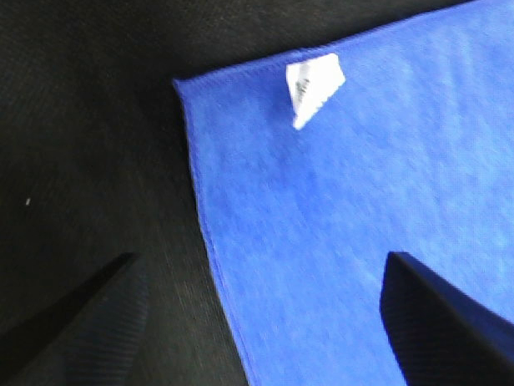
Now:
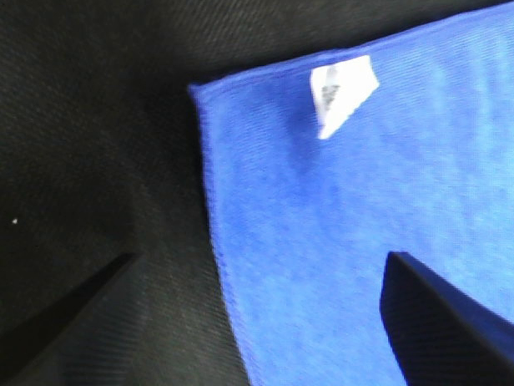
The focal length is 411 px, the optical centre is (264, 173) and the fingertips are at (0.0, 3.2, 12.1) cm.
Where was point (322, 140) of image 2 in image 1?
[298, 130]
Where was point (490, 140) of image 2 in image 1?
[458, 130]
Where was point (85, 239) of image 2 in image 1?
[88, 219]
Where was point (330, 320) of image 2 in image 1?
[312, 296]
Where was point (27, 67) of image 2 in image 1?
[37, 68]
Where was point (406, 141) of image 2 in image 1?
[377, 131]
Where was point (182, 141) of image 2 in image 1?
[172, 132]
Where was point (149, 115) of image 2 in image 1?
[142, 109]
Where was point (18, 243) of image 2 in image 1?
[31, 222]
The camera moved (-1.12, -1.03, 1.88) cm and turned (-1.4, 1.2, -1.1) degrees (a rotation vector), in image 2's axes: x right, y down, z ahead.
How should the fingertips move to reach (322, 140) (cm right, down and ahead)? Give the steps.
In image 1: (298, 130)
Lens distortion: small
Without the rotation = (298, 130) rotated by (1.4, -1.2, 1.1) degrees = (290, 120)
Parallax in x = 290 − 322 = -32 px
Pixels from centre = 290 − 264 = 26 px
Depth = (focal length × move right − pixels from centre × move ahead) / parallax = (411 × (-1.12) − 26 × 1.88) / (-32) = (-460.32 − 48.88) / (-32) = -509.2 / (-32) = 15.9 cm
Right of the camera = (x − centre x) × depth / focal length = (322 − 264) × 15.9 / 411 = 2.2 cm
Down from the camera = (y − centre y) × depth / focal length = (140 − 173) × 15.9 / 411 = -1.3 cm
Offset = (right, down, depth) − fingertips = (2.2, -1.3, 15.9) − (0.0, 3.2, 12.1) = (2.2, -4.5, 3.8) cm
Between the fingers? no
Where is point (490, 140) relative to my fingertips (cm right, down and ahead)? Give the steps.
In image 1: (458, 130)
Lens distortion: small
Without the rotation = (458, 130) rotated by (1.4, -1.2, 1.1) degrees = (449, 124)
Parallax in x = 449 − 490 = -41 px
Pixels from centre = 449 − 264 = 185 px
Depth = (focal length × move right − pixels from centre × move ahead) / parallax = (411 × (-1.12) − 185 × 1.88) / (-41) = (-460.32 − 347.8) / (-41) = -808.12 / (-41) = 19.7 cm
Right of the camera = (x − centre x) × depth / focal length = (490 − 264) × 19.7 / 411 = 10.8 cm
Down from the camera = (y − centre y) × depth / focal length = (140 − 173) × 19.7 / 411 = -1.6 cm
Offset = (right, down, depth) − fingertips = (10.8, -1.6, 19.7) − (0.0, 3.2, 12.1) = (10.8, -4.8, 7.6) cm
Between the fingers? no
